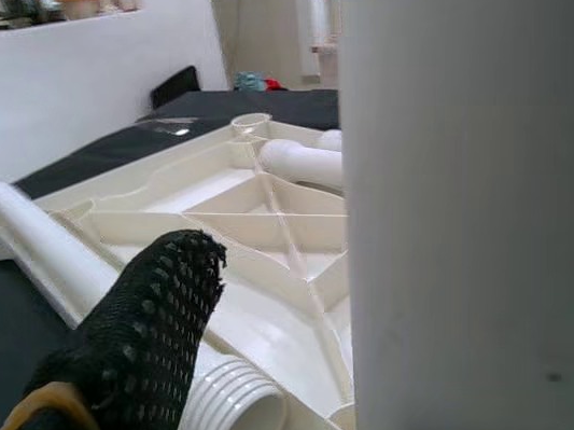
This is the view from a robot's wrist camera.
**How far is the point at (x=236, y=209) from me, looking through this camera (centimetres)? Just the number.**
35.5

**How far is the point at (x=10, y=196) from me, looking through this camera (centimetres)? Just the number.**
35.1

**How far is the point at (x=572, y=202) from me, looking through this camera (centimetres)? Just the number.**
4.3

**How far is the point at (x=237, y=147) from me, looking through this camera (centimetres)? Just the number.**
45.5

**How far is the point at (x=449, y=424) from me, looking through this camera (centimetres)? Just the number.**
6.3

**How far is the point at (x=283, y=275) from me, looking through this camera (centimetres)? Just the number.**
26.1

**How far does the camera sit from the point at (x=86, y=209) (centimetres)? Just the number.**
38.2

